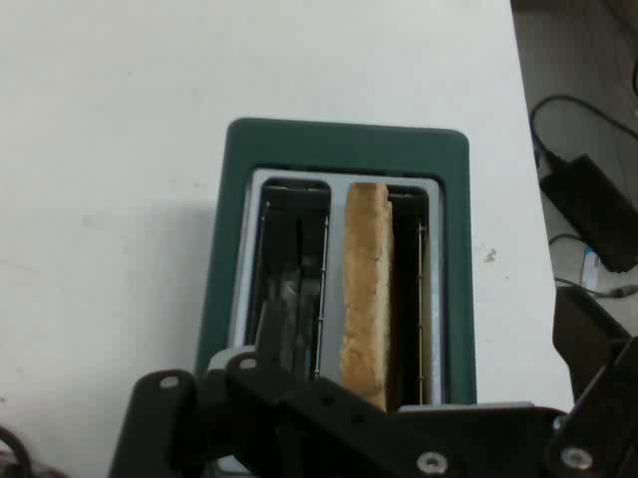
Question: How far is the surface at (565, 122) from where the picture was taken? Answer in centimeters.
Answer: Maybe 120.0 centimeters.

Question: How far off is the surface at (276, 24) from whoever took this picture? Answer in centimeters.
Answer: The surface at (276, 24) sits about 55.2 centimeters away.

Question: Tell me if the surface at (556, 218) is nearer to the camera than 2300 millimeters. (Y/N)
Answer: Y

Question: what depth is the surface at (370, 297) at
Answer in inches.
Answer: About 9.5 inches from the camera.

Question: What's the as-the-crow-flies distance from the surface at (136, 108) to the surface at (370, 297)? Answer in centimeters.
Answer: About 34.9 centimeters, straight-line.

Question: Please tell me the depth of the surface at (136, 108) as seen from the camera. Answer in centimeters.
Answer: The depth is 51.3 centimeters.

